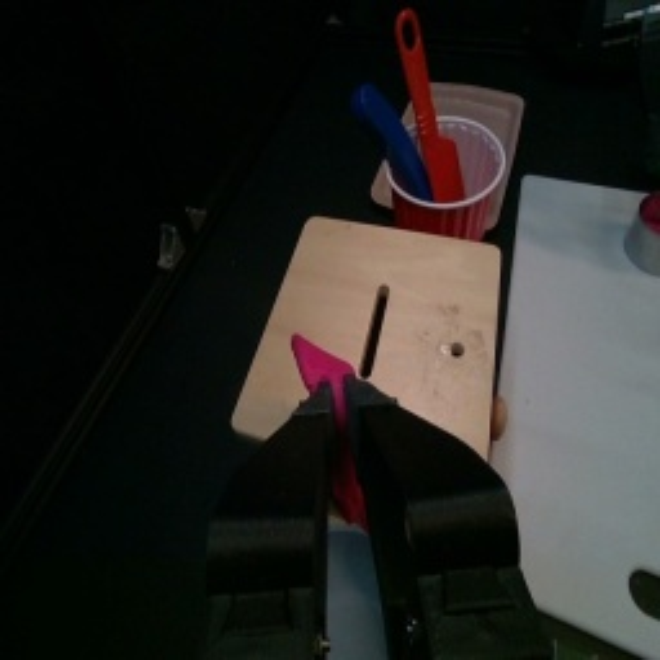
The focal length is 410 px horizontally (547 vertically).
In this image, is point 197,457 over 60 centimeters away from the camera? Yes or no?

no

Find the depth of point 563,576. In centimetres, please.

roughly 26.2 centimeters

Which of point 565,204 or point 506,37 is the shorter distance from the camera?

point 565,204

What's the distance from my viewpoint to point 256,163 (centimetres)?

roughly 52.8 centimeters

